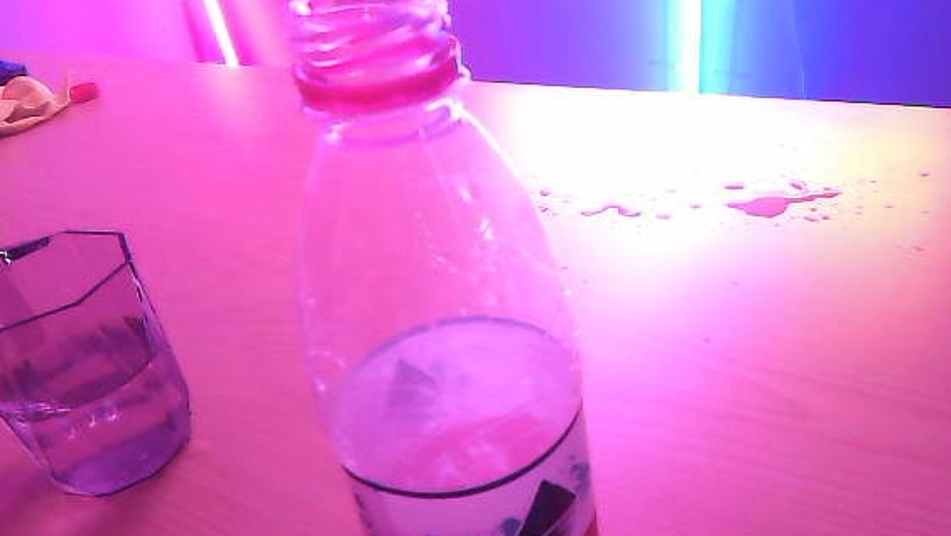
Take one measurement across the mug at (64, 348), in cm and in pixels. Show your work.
Actual size: about 12.2 cm
Opposite edges: (20, 244), (125, 488)
Apparent size = sqrt((125 - 20)^2 + (488 - 244)^2) = 266 px
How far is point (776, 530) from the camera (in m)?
0.300
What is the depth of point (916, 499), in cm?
30.4
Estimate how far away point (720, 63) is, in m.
1.843
